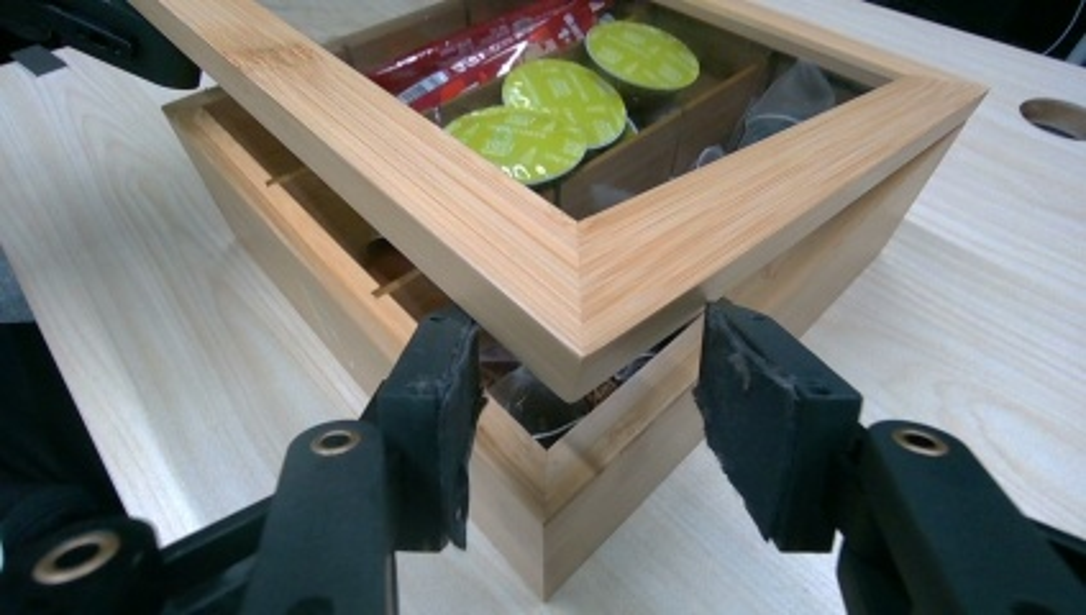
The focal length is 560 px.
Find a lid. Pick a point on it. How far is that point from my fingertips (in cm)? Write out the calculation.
Where the fingertips would meet: pixel (586, 339), depth ~ 11.2 cm
Lid: pixel (557, 85), depth ~ 23.4 cm
Ahead = object depth - fingertip depth = 23.4 - 11.2 = 12.2 cm
Right of the fingertips ~ -0.2 cm
Down from the fingertips ~ -9.9 cm
Straight-line distance = sqrt(ahead**2 + right**2 + down**2) = sqrt(12.2**2 + (-0.2)**2 + (-9.9)**2) = 15.7 cm
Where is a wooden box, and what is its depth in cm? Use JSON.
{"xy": [375, 167], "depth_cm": 10.7}
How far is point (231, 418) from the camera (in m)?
0.22
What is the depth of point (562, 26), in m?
0.26
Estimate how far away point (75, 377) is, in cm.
22.9
